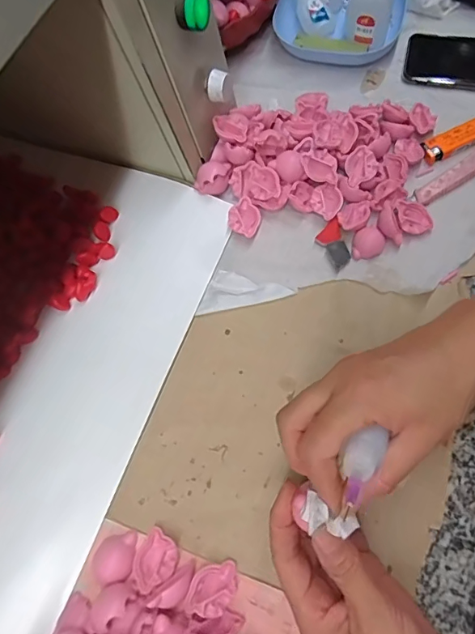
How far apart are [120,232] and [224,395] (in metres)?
0.173

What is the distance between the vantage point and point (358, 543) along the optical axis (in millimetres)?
303

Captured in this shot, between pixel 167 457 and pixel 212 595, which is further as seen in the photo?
pixel 167 457

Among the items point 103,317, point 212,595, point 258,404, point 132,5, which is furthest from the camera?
point 103,317

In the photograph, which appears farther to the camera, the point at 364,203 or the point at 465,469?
the point at 364,203

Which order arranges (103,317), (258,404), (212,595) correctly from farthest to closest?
(103,317) > (258,404) > (212,595)

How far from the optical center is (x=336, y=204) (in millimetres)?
399

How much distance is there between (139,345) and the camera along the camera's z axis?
0.415 m

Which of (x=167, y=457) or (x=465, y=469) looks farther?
(x=167, y=457)

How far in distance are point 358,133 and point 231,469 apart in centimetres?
31.2

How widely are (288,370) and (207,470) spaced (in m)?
0.095

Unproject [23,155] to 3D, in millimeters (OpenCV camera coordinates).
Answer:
(-203, -159, 462)

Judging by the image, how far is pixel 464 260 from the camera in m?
0.364

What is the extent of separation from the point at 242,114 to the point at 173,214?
120 millimetres

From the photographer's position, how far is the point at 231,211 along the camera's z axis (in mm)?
409

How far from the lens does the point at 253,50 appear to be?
49.4 centimetres

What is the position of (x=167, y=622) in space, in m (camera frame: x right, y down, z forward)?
(-0.041, 0.190, 0.308)

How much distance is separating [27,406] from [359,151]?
1.148ft

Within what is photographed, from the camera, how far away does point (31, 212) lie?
0.424 meters

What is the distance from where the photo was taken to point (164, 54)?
0.323 meters

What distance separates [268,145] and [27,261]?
0.230 metres

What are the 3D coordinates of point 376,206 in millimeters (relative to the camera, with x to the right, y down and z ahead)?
(126, -101, 387)

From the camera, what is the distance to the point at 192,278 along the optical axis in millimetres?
428
